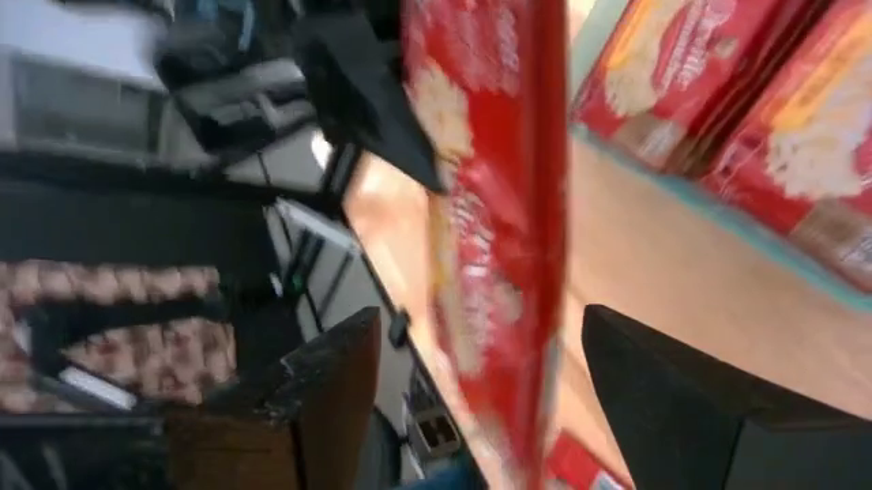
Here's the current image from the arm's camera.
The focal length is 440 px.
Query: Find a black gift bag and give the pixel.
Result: Black gift bag not visible.
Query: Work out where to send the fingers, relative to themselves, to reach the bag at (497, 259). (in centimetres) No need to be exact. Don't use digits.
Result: One centimetre right, zero centimetres up and three centimetres forward.
